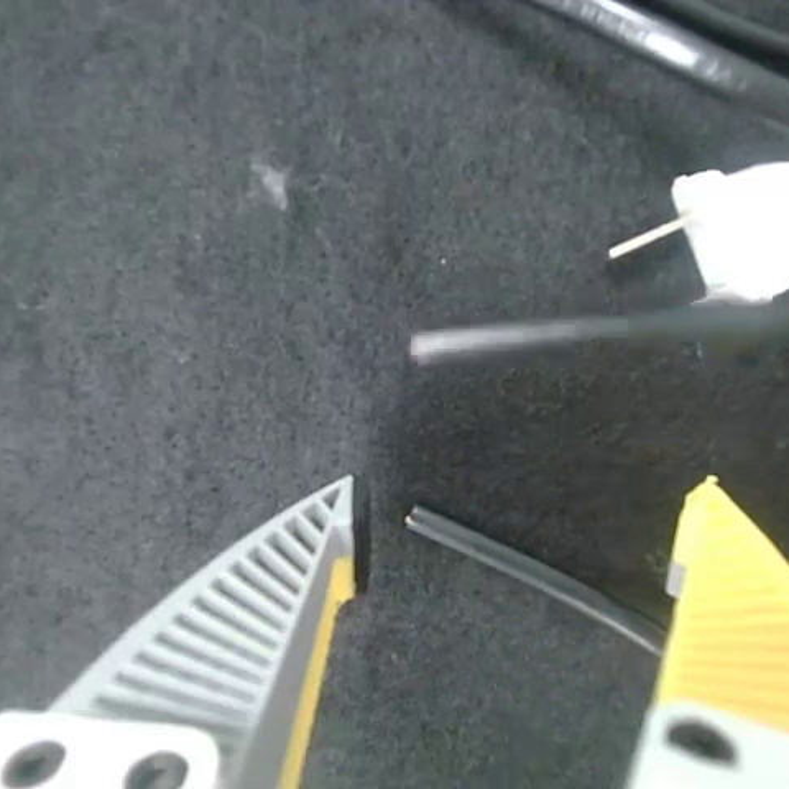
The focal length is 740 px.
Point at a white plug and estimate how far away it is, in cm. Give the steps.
Location: (766, 226)
Edges: (770, 163), (786, 290)
Size in pixels = sqrt((786 - 770)^2 + (290 - 163)^2) = 128 px
Actual size ≈ 1.9 cm
Depth = focal length * actual size / size in pixels = 740 * 1.9 / 128 = 11.0 cm
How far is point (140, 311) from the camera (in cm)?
12.9
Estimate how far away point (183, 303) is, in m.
0.128
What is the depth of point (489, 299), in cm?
12.6
